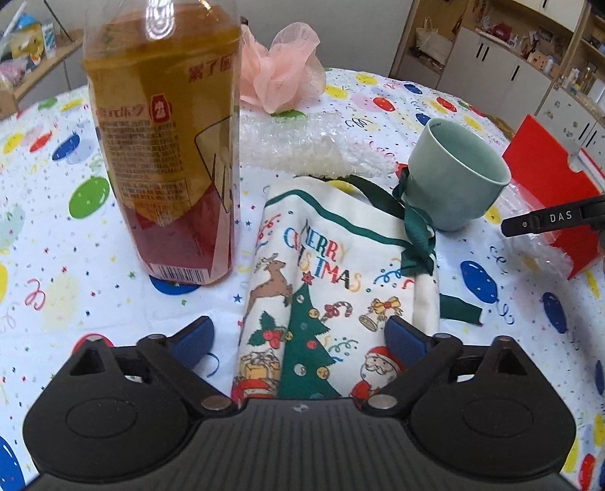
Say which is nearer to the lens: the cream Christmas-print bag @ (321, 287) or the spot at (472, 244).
The cream Christmas-print bag @ (321, 287) is closer to the camera.
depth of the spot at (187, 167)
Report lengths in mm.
It's 98 mm away.
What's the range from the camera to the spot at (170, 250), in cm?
That's 13.3 cm.
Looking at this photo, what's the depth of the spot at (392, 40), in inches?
I'd say 38.0 in.
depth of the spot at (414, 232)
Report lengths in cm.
The depth is 16.9 cm.
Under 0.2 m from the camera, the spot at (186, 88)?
yes
